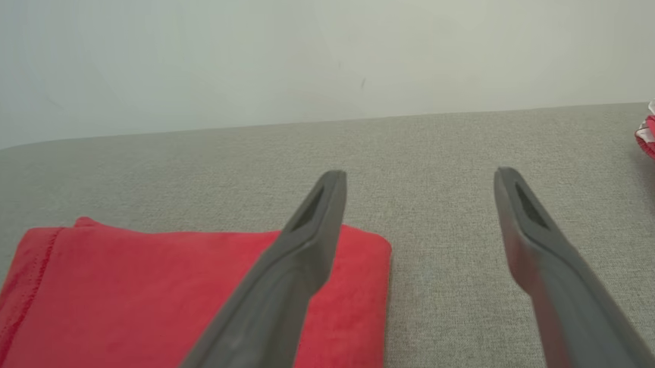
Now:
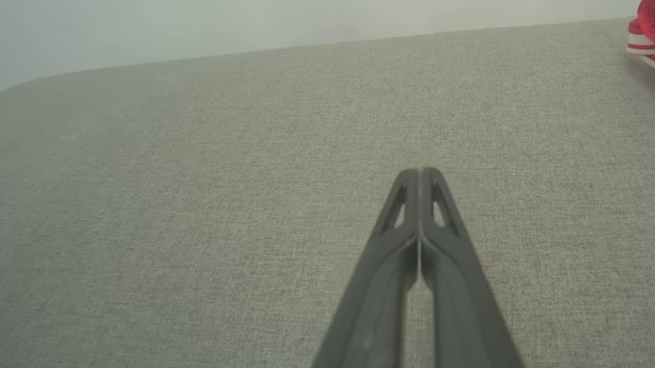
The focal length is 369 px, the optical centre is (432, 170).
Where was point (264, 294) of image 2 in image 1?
hidden
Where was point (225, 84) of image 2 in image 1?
[207, 160]
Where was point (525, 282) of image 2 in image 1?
[468, 354]
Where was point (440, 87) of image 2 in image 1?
[406, 169]
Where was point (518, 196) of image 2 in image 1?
[467, 272]
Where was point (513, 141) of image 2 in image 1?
[466, 221]
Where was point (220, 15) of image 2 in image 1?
[209, 92]
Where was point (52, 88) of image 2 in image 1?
[36, 156]
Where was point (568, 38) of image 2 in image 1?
[521, 126]
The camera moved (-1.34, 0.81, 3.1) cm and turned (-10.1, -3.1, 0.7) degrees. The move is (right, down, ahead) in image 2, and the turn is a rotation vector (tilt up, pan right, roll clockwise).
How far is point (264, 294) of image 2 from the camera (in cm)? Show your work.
Same point in image 1: hidden, so can't triangulate
Depth ≈ 18.2 cm
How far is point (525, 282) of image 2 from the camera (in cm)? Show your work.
Same point in image 1: (468, 354)
Lens distortion: small
With the camera's turn undone = (468, 354) rotated by (10.1, 3.1, -0.7) degrees = (487, 279)
Parallax in x = 487 - 525 = -38 px
Pixels from centre = 487 - 432 = 55 px
Depth = (focal length · move right - pixels from centre · move ahead) / parallax = (369 · (-1.34) - 55 · 3.1) / (-38) = (-494.46 - 170.5) / (-38) = -664.96 / (-38) = 17.5 cm
